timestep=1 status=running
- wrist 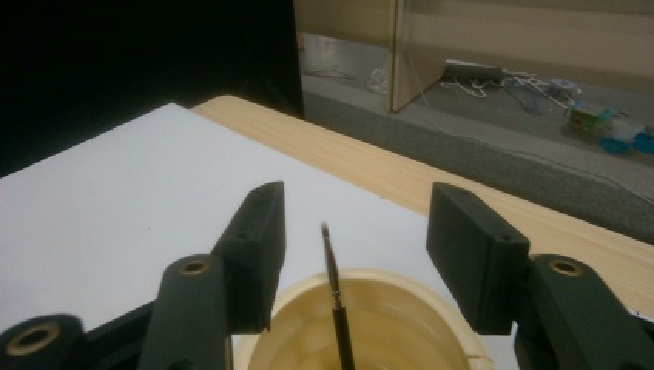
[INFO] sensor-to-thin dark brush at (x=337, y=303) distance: 0.138 meters.
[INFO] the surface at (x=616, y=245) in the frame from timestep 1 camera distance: 0.291 meters.
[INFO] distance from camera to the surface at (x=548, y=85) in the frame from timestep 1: 2.012 meters.
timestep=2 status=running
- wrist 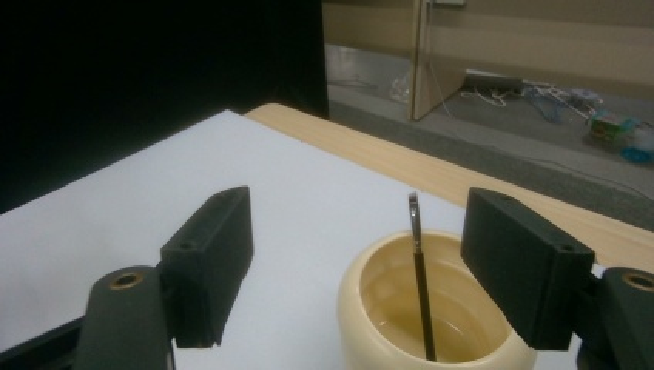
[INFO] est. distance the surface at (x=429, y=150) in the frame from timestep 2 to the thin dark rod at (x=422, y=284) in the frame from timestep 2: 1.760 meters.
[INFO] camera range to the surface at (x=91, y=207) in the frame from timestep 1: 0.352 meters.
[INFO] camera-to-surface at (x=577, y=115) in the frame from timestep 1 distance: 1.635 meters.
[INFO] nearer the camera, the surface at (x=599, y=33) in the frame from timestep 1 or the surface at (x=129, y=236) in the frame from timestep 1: The surface at (x=129, y=236) in the frame from timestep 1.
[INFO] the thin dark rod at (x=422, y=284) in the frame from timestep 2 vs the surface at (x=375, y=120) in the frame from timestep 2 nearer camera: The thin dark rod at (x=422, y=284) in the frame from timestep 2.
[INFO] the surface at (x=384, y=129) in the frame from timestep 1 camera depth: 1.895 meters.
